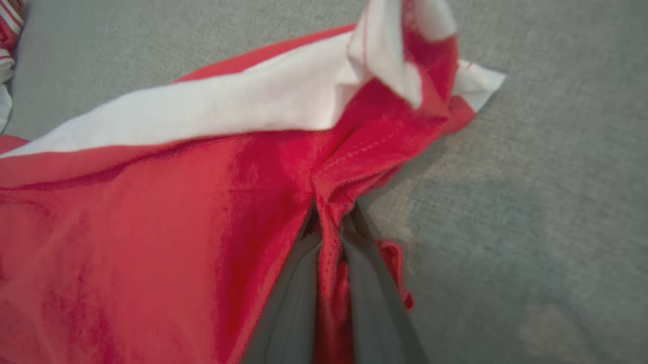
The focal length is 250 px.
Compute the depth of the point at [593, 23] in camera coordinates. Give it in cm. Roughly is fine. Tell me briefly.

8 cm, roughly.

